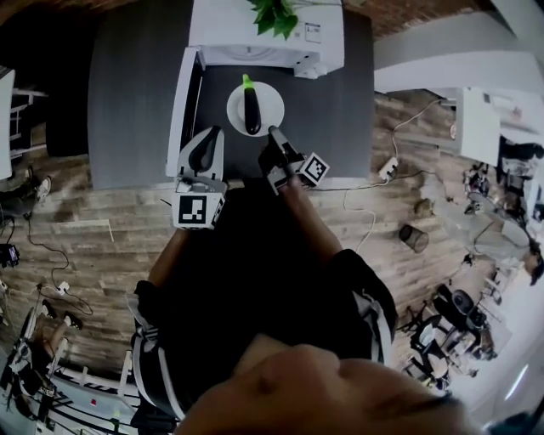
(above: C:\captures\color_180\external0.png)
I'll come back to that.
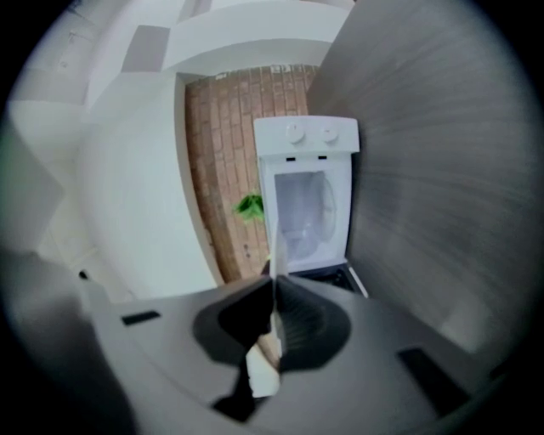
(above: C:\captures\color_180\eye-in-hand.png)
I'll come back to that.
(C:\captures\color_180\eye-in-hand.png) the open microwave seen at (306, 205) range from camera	23.3 inches
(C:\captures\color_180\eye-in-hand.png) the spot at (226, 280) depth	35.5 inches
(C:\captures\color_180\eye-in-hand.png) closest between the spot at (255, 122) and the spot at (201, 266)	the spot at (255, 122)
